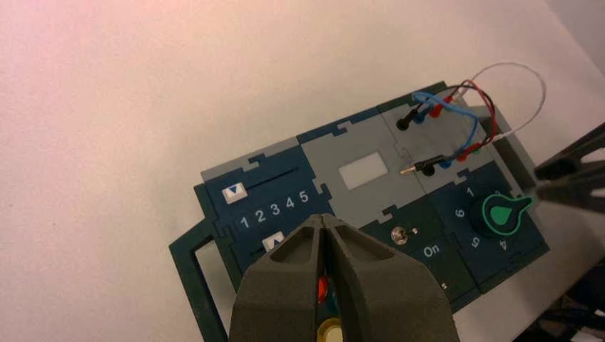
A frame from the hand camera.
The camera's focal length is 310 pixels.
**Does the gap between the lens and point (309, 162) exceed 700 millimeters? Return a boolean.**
False

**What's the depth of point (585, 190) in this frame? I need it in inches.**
Looks like 8.6 inches.

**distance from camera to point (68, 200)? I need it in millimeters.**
Maybe 328 millimeters.

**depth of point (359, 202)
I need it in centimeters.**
I'd say 31.2 centimeters.

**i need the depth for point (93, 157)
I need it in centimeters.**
34.7 centimeters, roughly.

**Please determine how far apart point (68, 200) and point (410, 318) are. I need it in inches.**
Just about 14.9 inches.

